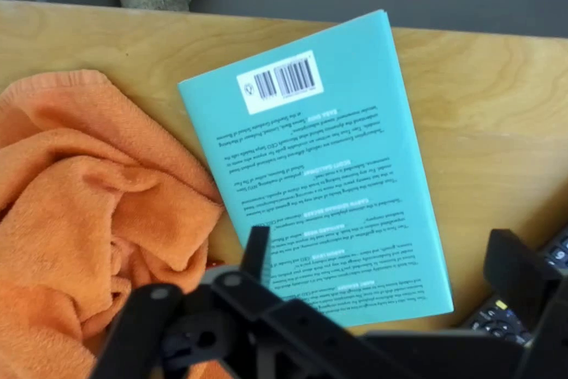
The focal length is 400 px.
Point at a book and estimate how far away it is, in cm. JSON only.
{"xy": [300, 112], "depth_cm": 28.8}
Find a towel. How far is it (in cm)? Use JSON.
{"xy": [87, 208], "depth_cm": 29.9}
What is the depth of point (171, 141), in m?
0.336
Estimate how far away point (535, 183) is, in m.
0.305
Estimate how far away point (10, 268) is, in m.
0.278
